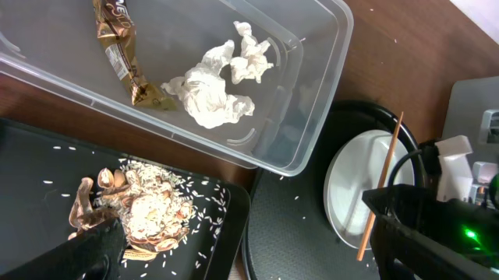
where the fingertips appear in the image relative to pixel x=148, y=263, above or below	Above.
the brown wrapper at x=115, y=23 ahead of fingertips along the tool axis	19 cm.
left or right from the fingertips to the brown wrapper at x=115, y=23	Left.
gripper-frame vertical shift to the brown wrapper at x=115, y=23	Up by 7 cm.
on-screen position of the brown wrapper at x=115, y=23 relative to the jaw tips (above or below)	Above.
